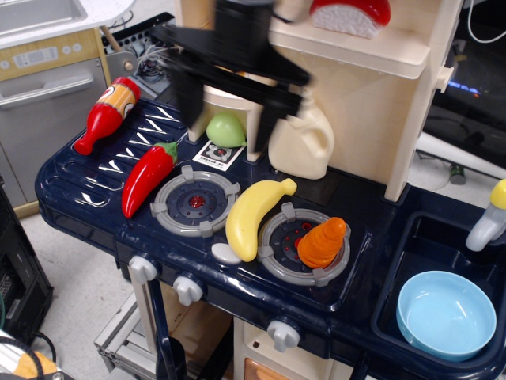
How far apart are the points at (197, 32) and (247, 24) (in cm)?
5.3
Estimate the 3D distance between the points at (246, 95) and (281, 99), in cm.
2.8
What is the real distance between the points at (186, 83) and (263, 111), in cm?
5.7
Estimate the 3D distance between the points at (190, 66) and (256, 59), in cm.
4.7
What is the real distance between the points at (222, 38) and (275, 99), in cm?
5.0
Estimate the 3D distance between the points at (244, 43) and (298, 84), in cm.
4.2
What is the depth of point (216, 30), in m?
0.289
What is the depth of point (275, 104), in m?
0.309
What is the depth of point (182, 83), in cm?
32.4
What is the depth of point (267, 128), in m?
0.326
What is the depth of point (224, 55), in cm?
30.0
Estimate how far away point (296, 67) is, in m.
0.309
